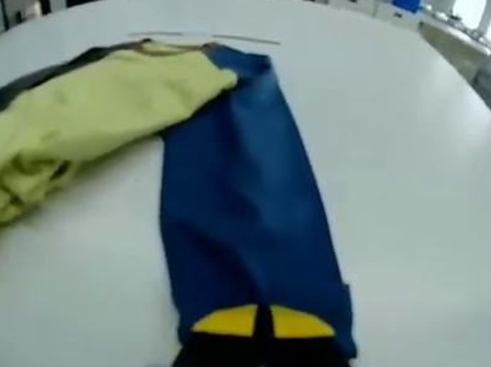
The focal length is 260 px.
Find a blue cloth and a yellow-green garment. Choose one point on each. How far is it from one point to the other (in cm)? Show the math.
Blue cloth: pixel (245, 234), depth ≈ 13.8 cm
Yellow-green garment: pixel (120, 99), depth ≈ 21.4 cm
Difference in the image plane ≈ 16.1 cm
Depth difference = 21.4 − 13.8 = 7.6 cm
Total distance = √(difference in the image plane² + depth difference²) = √(16.1² + 7.6²) = 17.8 cm
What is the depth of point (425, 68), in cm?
43.4
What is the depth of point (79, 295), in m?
0.111
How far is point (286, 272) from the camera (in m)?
0.125
